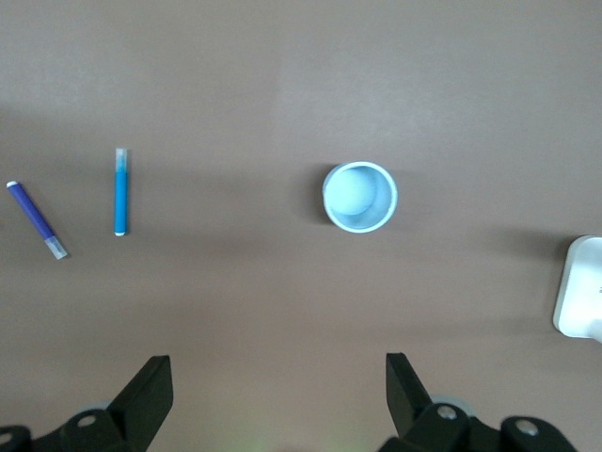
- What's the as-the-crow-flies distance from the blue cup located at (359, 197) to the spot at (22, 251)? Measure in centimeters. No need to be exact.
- 54 centimeters
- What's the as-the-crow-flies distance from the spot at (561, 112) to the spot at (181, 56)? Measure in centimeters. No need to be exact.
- 55 centimeters
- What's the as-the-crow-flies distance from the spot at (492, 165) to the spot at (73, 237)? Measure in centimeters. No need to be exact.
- 65 centimeters
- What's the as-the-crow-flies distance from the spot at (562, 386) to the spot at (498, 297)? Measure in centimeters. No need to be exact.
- 21 centimeters
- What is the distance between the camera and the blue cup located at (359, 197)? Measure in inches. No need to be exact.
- That's 21 inches.
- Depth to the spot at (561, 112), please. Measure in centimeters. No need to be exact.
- Maybe 52 centimeters.
